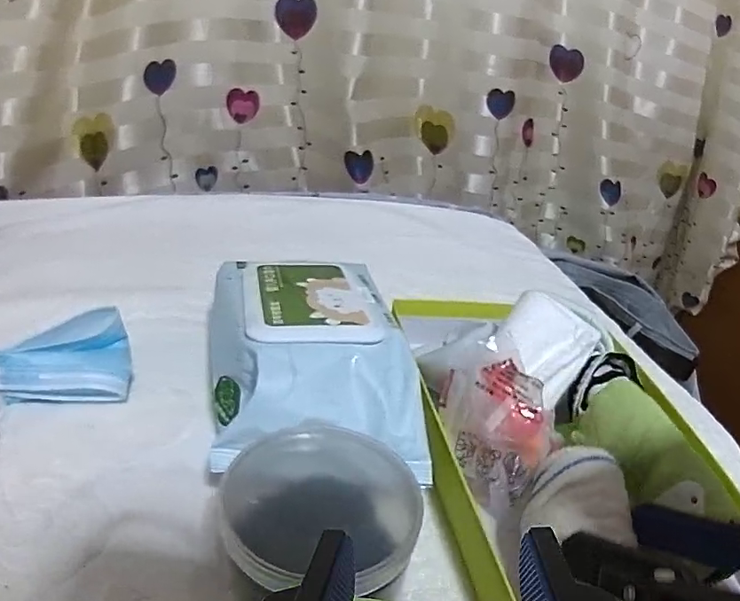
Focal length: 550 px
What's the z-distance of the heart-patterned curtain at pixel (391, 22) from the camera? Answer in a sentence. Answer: The photo places the heart-patterned curtain at pixel (391, 22) at a depth of 66.3cm.
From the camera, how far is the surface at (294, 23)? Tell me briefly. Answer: The camera is separated from the surface at (294, 23) by 67.1cm.
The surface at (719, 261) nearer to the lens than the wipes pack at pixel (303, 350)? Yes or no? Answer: no
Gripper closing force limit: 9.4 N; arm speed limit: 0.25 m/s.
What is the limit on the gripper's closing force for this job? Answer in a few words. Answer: 9.4 N
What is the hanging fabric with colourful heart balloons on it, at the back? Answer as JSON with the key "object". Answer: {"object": "curtain"}
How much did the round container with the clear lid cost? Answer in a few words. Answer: Can't tell from the photo.
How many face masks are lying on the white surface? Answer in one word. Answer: One
